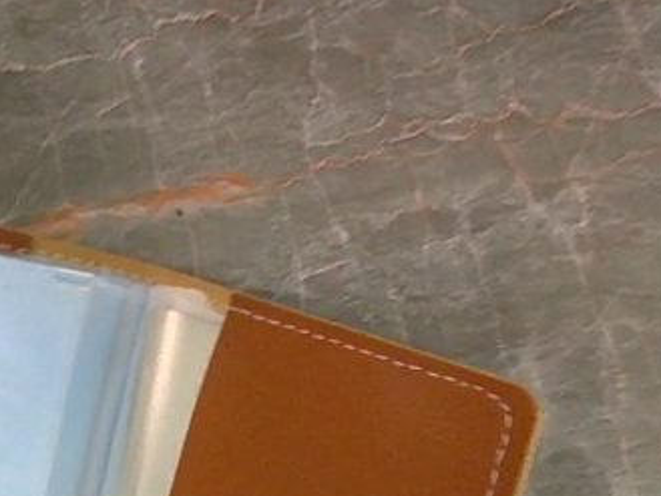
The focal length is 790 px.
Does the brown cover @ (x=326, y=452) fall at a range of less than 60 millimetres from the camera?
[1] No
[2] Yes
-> [1]
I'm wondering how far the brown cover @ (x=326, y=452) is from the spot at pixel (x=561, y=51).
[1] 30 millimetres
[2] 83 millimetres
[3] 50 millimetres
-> [2]
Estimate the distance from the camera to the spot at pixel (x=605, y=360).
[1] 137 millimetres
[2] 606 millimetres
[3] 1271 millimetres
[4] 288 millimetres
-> [1]
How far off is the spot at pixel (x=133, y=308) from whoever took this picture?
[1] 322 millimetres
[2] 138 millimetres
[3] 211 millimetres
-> [2]
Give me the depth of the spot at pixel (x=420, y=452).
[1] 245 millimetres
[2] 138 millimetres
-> [2]
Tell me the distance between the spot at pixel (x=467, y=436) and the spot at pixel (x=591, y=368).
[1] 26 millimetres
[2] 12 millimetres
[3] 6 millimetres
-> [1]
